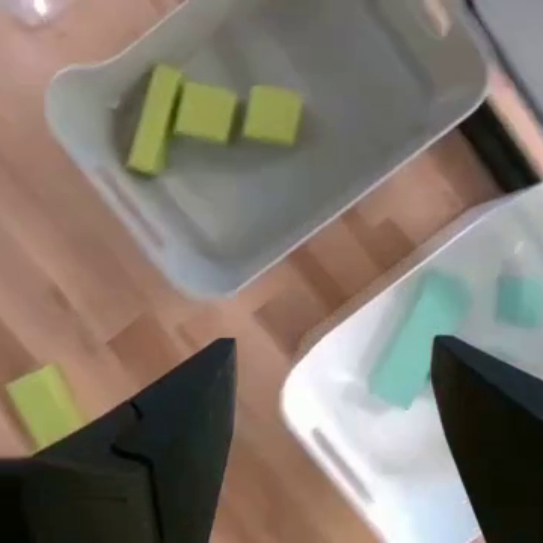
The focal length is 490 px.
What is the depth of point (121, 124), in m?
0.313
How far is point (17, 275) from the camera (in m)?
0.328
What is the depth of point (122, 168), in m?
0.317
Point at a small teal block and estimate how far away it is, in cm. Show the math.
Location: (433, 319)
Edges: (387, 402), (455, 278)
Apparent size = √((455 - 387)² + (402 - 278)²) = 141 px
True size ≈ 9.4 cm
Distance = focal length · true size / apparent size = 490 · 9.4 / 141 = 32.7 cm
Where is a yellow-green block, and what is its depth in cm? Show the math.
Location: (38, 391)
Edges: (22, 417), (69, 393)
Apparent size = √((69 - 22)² + (417 - 393)²) = 53 px
True size ≈ 3.3 cm
Distance = focal length · true size / apparent size = 490 · 3.3 / 53 = 30.5 cm
